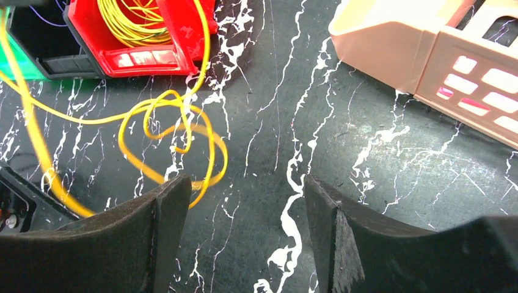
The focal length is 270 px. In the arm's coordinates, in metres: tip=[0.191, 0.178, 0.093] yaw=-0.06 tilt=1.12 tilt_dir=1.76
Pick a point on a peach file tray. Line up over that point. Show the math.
Peach file tray: pixel (398, 39)
Going straight down, the gripper lands at: (291, 186)
Error right in the picture ≈ 0.084 m
Error up in the picture ≈ 0.070 m
Picture right, in the arm's axes = (cos(yaw), sin(yaw)) = (cos(-0.06), sin(-0.06)) = (0.998, -0.060)
Picture up, in the arm's axes = (-sin(yaw), cos(yaw)) = (0.060, 0.998)
Move = error right × picture right + error up × picture up = 0.084 × (0.998, -0.060) + 0.070 × (0.060, 0.998) = (0.088, 0.065) m
Target = tip + move = (0.191, 0.178) + (0.088, 0.065) = (0.279, 0.243) m
Length of the move = √(0.088² + 0.065²) = 0.109 m
Already lined up (within 0.02 m)? 0.109 ≥ 0.02, so no
